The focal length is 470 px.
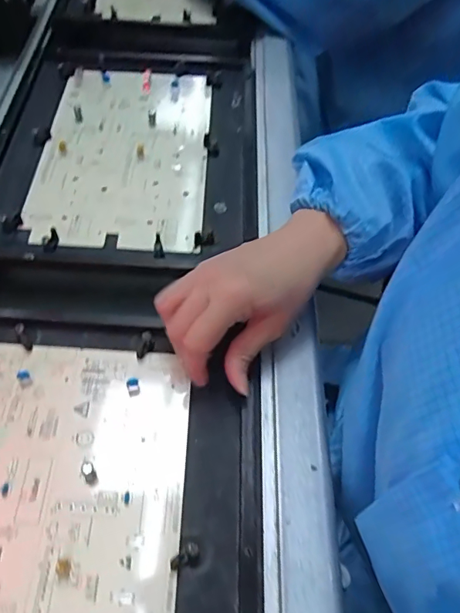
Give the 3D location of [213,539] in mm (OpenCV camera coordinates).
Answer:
(-11, 152, 286)

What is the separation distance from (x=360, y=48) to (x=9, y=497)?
2.230 ft

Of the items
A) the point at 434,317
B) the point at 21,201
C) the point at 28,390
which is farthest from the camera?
the point at 21,201

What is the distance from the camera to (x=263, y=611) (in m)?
0.262

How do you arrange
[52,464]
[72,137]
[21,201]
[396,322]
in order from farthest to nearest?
[72,137] > [21,201] > [52,464] > [396,322]

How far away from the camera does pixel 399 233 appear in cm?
34.9

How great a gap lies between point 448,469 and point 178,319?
0.191 metres

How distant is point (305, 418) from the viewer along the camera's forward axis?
1.108 ft

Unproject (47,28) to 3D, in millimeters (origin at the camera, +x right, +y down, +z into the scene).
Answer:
(-237, -351, 638)

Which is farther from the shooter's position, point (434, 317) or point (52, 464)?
point (52, 464)

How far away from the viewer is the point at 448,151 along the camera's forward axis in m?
0.340

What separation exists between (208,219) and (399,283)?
235 millimetres

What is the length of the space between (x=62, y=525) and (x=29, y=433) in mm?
72

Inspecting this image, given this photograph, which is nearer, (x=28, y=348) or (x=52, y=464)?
(x=52, y=464)

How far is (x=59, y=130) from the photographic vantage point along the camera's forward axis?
0.519m

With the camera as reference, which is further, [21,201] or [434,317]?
[21,201]

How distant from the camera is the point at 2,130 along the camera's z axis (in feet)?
1.661

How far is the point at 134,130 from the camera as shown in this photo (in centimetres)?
53.3

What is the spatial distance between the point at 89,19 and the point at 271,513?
656 millimetres

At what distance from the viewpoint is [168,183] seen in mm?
488

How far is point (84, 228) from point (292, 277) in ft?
0.714

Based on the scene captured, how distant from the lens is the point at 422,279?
260 millimetres

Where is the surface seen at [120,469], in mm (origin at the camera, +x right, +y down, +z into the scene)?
(-77, 114, 309)
